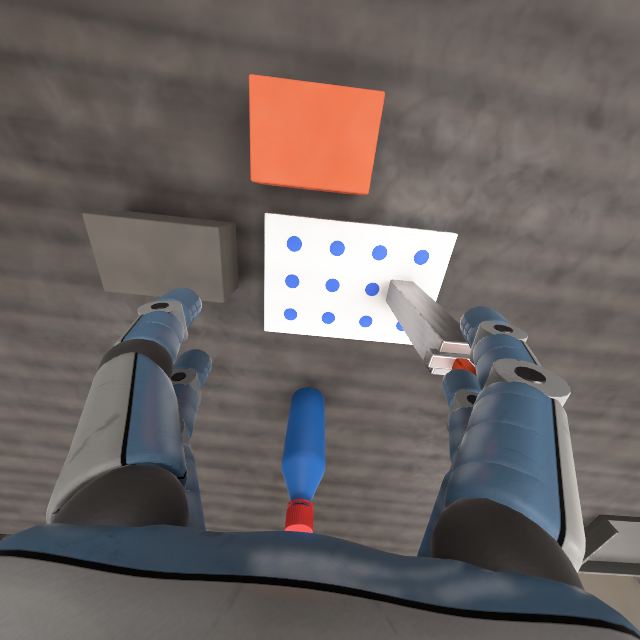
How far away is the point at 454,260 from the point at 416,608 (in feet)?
1.111

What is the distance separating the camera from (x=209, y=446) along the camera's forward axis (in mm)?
460

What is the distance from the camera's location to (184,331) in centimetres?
11.0

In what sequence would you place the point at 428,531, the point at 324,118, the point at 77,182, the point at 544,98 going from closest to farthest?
the point at 428,531, the point at 324,118, the point at 544,98, the point at 77,182

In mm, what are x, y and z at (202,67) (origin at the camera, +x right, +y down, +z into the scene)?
(-109, -235, 232)

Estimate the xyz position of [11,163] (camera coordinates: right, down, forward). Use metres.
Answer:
(-0.330, -0.168, 0.267)

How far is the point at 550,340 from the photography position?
35.6cm

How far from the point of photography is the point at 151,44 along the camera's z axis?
0.739 ft

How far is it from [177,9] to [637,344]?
669mm

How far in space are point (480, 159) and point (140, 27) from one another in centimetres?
34.2

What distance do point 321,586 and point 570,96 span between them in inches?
15.80

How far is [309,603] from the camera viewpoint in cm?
2.4

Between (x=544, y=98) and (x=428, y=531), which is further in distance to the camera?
(x=544, y=98)

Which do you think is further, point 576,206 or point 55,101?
point 576,206

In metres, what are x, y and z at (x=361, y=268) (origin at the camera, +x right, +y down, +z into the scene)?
(0.050, -0.062, 0.301)

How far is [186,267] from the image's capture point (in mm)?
258

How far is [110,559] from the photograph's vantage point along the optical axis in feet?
0.091

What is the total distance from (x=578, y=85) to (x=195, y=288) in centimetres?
42.3

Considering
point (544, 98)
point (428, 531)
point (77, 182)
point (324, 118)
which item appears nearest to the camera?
point (428, 531)

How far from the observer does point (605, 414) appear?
0.417 m

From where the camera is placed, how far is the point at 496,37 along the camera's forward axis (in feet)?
0.726

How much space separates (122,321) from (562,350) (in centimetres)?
63.1

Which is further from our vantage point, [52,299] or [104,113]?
[52,299]
